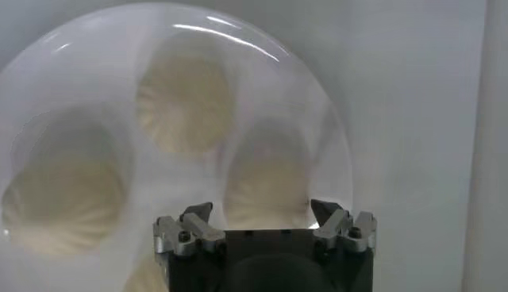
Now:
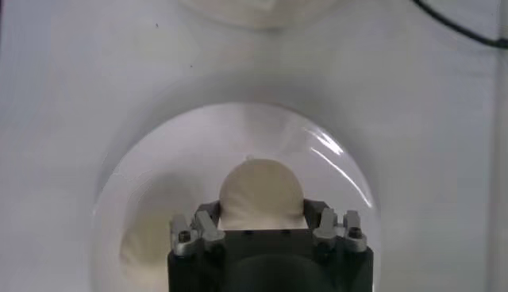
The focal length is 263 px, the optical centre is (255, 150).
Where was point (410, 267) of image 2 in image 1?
[384, 208]
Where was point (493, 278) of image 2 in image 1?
[471, 212]
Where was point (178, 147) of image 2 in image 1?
[77, 70]
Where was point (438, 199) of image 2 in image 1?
[415, 128]
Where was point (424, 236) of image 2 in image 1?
[399, 172]
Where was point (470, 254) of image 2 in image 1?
[449, 188]
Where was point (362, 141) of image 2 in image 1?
[325, 60]
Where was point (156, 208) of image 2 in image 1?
[59, 155]
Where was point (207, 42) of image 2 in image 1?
out of view
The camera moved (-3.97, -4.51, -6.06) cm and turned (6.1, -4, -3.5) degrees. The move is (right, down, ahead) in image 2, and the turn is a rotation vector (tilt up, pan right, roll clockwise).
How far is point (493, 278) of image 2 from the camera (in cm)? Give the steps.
Match in image 1: (471, 212)
Lens distortion: small
With the camera's turn undone = (471, 212) rotated by (-6.1, 4, 3.5) degrees = (507, 263)
Disparity in y = 263 - 278 = -15 px
Pixels from centre = 263 - 150 = 113 px
Depth = (focal length * move down - pixels from centre * move ahead) / disparity = (263 * (-4.51) - 113 * (-6.06)) / (-15) = (-1186.13 - (-684.78)) / (-15) = -501.35 / (-15) = 33.4 cm
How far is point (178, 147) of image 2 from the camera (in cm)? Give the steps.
Match in image 1: (77, 70)
Lens distortion: small
With the camera's turn undone = (77, 70) rotated by (-6.1, 4, 3.5) degrees = (111, 93)
Disparity in x = 111 - 178 = -67 px
Pixels from centre = 111 - 255 = -144 px
Depth = (focal length * move right - pixels from centre * move ahead) / disparity = (263 * (-3.97) - (-144) * (-6.06)) / (-67) = (-1044.11 - 872.64) / (-67) = -1916.75 / (-67) = 28.6 cm
